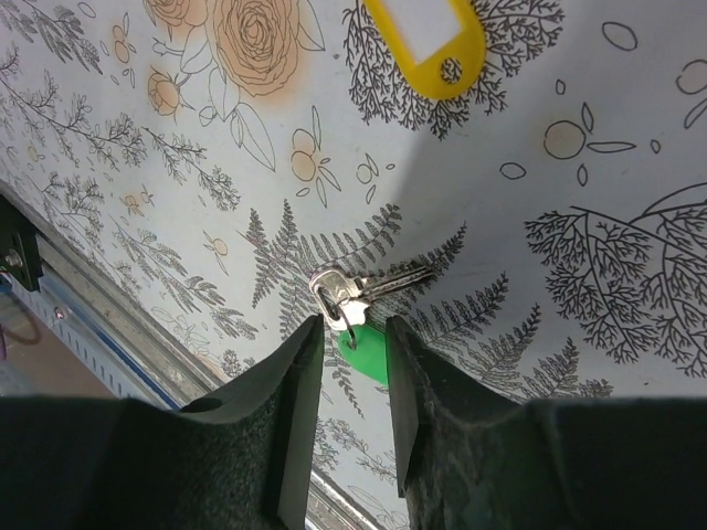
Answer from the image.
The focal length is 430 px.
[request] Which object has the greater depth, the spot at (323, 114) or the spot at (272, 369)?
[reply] the spot at (323, 114)
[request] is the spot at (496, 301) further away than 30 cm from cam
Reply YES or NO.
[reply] NO
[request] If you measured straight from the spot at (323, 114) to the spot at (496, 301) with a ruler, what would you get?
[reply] 7.8 cm
